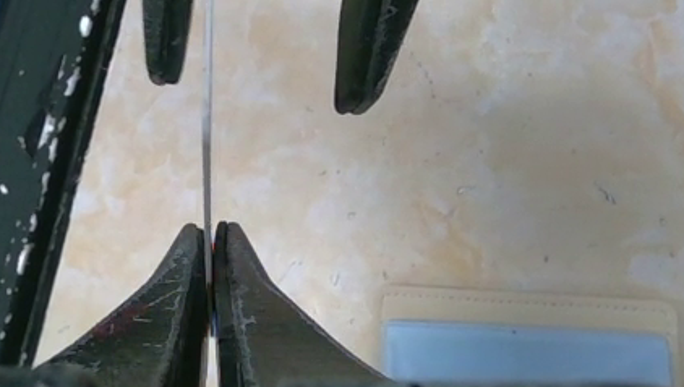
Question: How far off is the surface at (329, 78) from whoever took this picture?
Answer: The surface at (329, 78) appears at a camera distance of 31.9 cm.

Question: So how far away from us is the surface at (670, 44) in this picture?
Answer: The photo places the surface at (670, 44) at a depth of 29.8 cm.

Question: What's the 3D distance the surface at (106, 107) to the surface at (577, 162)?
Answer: A straight line from the surface at (106, 107) to the surface at (577, 162) would be 21.5 cm long.

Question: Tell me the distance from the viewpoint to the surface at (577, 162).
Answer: The camera is separated from the surface at (577, 162) by 29.1 cm.

